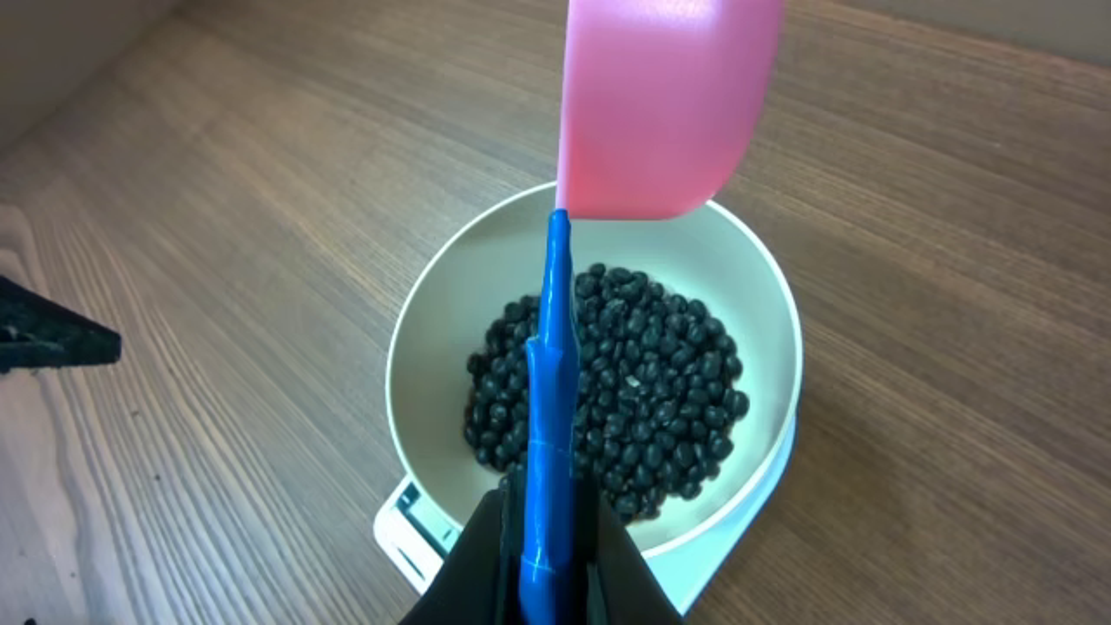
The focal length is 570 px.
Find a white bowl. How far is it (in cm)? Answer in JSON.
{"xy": [696, 252], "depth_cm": 26.2}
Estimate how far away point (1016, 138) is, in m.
0.321
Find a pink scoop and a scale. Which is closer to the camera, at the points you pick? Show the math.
Pink scoop: at (669, 59), depth ≈ 8.3 cm
Scale: at (414, 532), depth ≈ 29.7 cm
Comparison: 8.3 < 29.7
Closer to the camera: pink scoop
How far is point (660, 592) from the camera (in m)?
0.062
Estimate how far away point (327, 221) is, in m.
0.447
